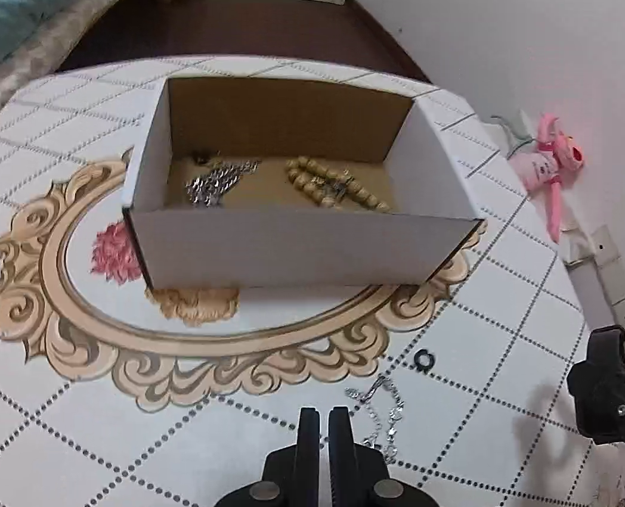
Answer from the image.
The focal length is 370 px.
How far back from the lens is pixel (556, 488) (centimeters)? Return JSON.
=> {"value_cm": 17.0}
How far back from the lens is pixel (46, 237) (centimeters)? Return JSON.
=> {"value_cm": 19.9}
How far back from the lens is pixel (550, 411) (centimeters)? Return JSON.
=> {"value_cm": 20.3}
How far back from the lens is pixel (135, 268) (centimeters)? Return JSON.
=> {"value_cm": 20.0}
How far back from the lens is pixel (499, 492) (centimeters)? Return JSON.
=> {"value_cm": 16.4}
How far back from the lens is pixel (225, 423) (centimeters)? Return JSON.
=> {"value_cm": 16.2}
